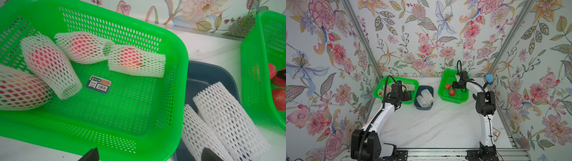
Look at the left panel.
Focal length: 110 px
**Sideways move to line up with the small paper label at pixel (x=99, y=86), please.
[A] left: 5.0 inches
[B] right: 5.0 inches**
A

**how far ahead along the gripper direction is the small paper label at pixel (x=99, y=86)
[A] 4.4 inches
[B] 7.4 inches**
B

